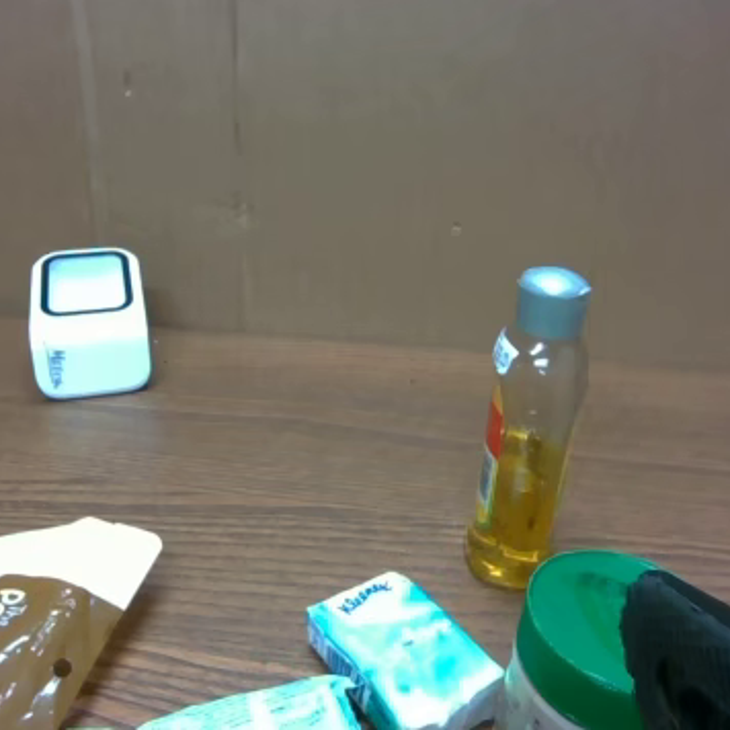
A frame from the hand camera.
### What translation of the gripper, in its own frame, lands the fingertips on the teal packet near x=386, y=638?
3.3 centimetres to the right / 15.5 centimetres down / 13.6 centimetres forward.

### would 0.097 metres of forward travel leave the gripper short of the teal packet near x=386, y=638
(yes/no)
yes

